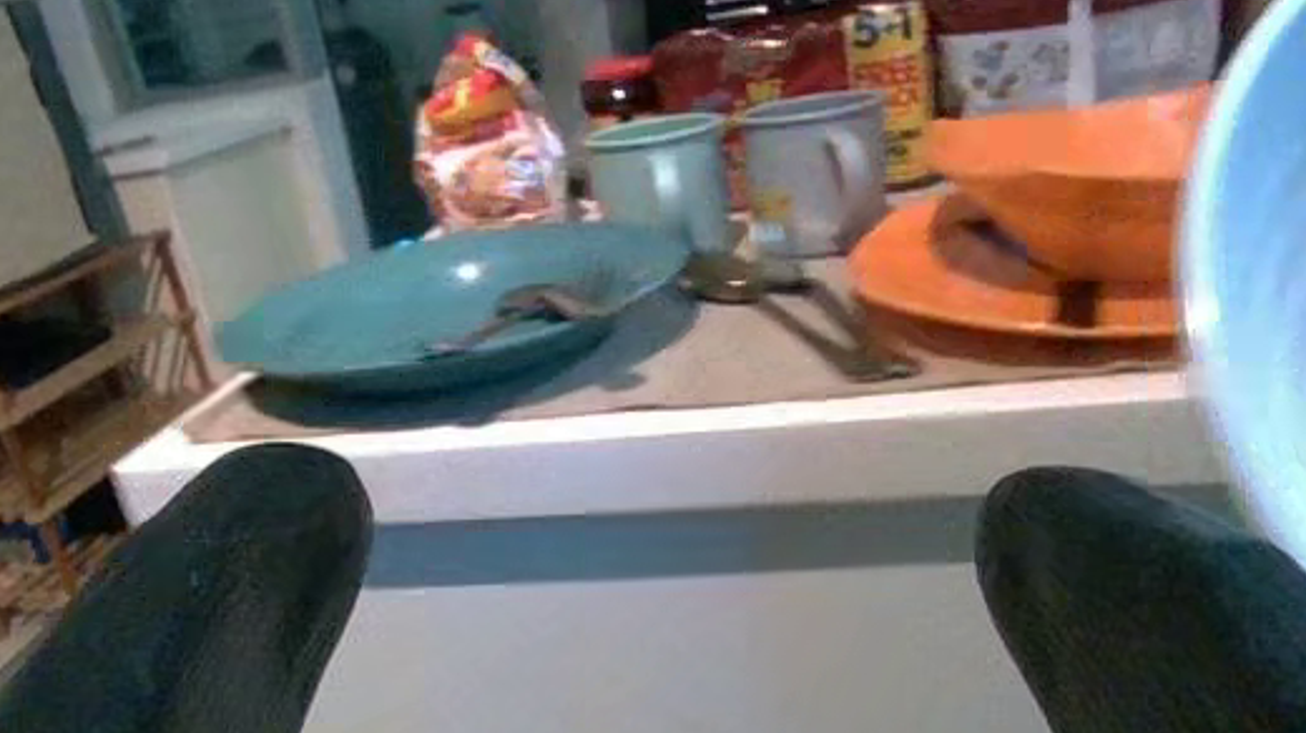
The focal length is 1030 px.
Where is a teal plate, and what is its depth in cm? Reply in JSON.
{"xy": [448, 302], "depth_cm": 60.2}
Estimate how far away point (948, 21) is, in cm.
66.4
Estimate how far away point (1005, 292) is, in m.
0.458
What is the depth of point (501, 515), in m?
0.432
